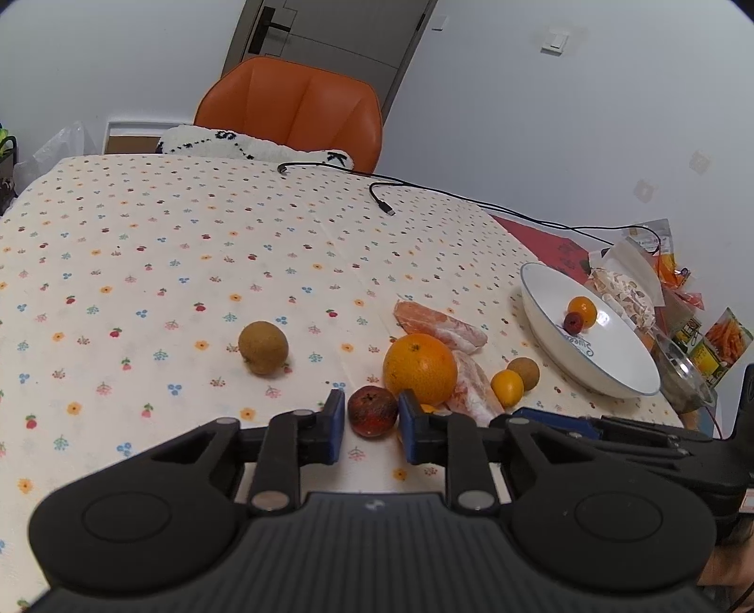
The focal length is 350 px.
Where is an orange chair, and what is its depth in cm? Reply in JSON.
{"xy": [292, 108], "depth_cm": 77.8}
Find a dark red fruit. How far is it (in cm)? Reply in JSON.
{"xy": [372, 415], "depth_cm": 15.6}
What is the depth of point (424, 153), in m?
1.446
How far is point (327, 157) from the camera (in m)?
0.760
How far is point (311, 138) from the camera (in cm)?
81.2
